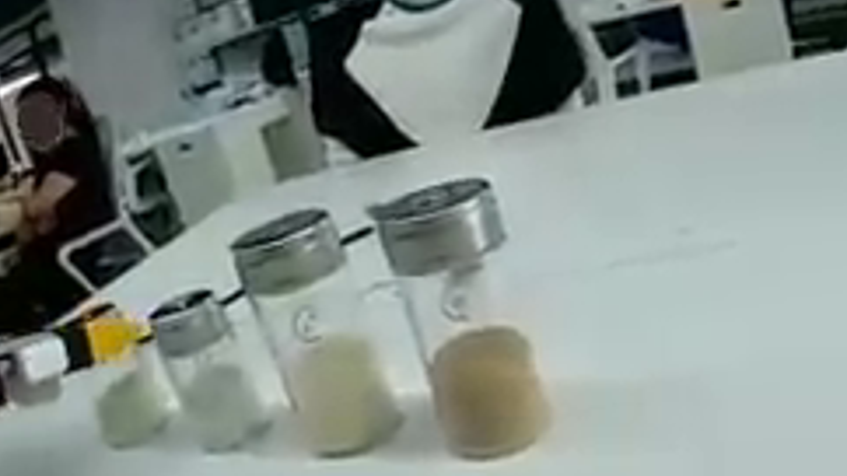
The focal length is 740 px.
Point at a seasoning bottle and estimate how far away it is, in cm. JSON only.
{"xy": [292, 267], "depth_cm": 35.1}
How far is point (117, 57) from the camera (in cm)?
584.5
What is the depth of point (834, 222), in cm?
42.8
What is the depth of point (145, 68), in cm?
577.0
